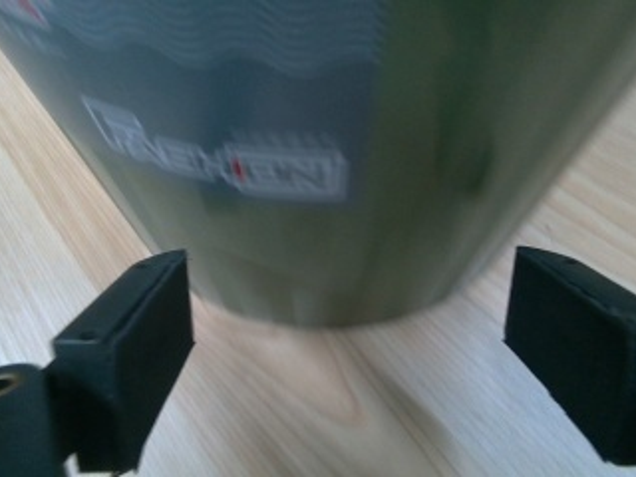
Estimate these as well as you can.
distance camera to pixel x=4, y=255 ... 15.6 centimetres
distance camera to pixel x=575, y=193 ... 17.5 centimetres
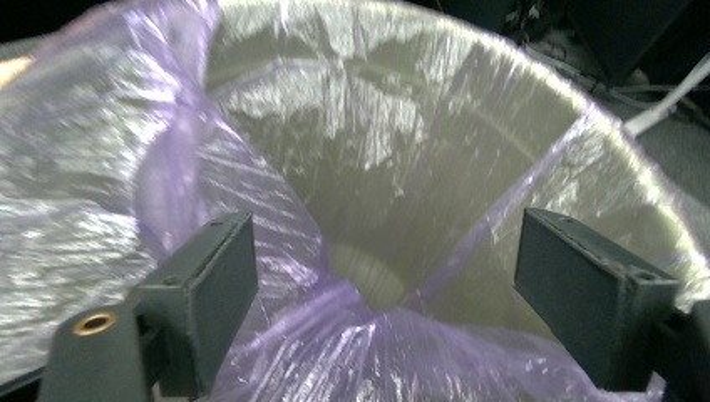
distance camera to pixel x=404, y=17 ... 15.3 centimetres
distance camera to pixel x=380, y=183 ... 17.0 centimetres
